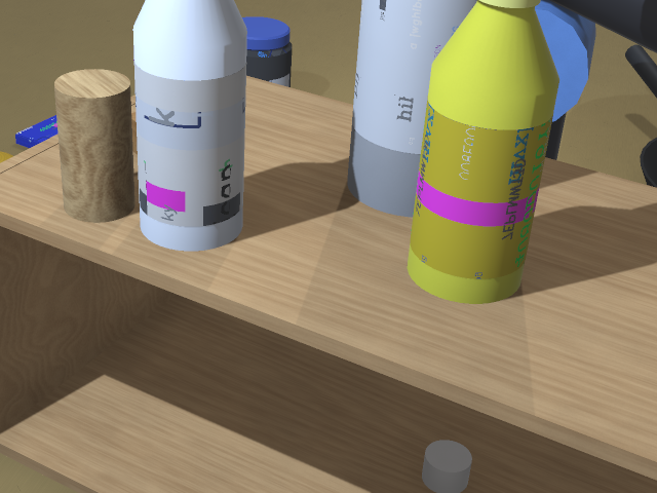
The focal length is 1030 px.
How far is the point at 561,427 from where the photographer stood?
0.441 m

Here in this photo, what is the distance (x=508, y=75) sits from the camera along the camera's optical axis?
0.458 meters

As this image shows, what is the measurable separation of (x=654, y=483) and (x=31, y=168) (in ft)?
1.456

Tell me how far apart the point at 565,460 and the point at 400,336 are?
0.840 feet

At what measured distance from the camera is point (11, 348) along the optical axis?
66.0 centimetres

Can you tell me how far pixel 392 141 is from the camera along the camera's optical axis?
568 mm

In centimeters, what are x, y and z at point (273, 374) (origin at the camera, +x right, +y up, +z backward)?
(-4.0, -9.3, -74.7)

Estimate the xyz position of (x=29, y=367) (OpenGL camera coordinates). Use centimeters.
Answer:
(-20.0, -8.1, -68.3)

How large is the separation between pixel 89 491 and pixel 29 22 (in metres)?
0.897

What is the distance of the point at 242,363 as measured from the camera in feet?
2.480

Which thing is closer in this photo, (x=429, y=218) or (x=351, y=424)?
(x=429, y=218)

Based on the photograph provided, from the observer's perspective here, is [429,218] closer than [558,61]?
Yes

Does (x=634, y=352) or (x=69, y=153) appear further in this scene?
(x=69, y=153)

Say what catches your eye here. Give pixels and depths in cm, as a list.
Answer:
- cylinder [95, 144]: 53.7 cm
- cap [447, 466]: 64.8 cm

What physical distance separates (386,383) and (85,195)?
29.0cm

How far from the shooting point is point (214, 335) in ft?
2.568

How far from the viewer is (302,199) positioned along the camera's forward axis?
59.8 cm

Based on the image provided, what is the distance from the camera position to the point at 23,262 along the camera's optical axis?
0.644m
